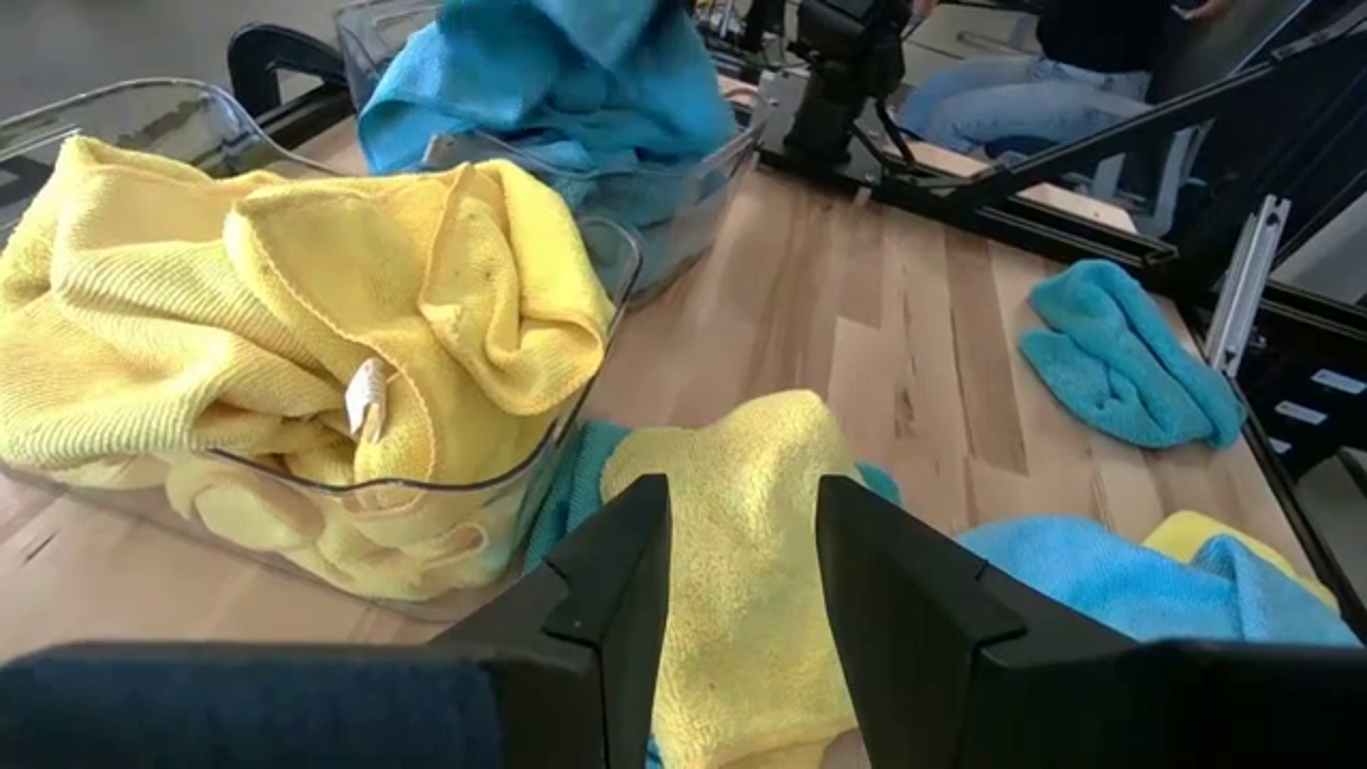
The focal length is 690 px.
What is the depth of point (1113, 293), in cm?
51.7
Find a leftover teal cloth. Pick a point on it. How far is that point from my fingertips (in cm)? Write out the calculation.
Where the fingertips would meet: at (753, 513), depth ~ 11.0 cm
Leftover teal cloth: at (1113, 364), depth ~ 49.1 cm
Forward = object depth - fingertip depth = 49.1 - 11.0 = 38.1 cm
Right of the fingertips ~ 29.4 cm
Down from the fingertips ~ -3.9 cm
Distance = sqrt(forward**2 + right**2 + down**2) = sqrt(38.1**2 + 29.4**2 + (-3.9)**2) = 48.3 cm
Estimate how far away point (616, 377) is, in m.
0.409
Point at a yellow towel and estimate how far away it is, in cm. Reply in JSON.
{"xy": [752, 697], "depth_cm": 24.7}
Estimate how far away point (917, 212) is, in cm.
64.8
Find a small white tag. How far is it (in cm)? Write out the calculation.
Pixel: (368, 391)
Edges: (365, 364), (365, 438)
Size in pixels = 438 - 364 = 74 px
Actual size ~ 2.2 cm
Depth = focal length * actual size / size in pixels = 690 * 2.2 / 74 = 20.5 cm
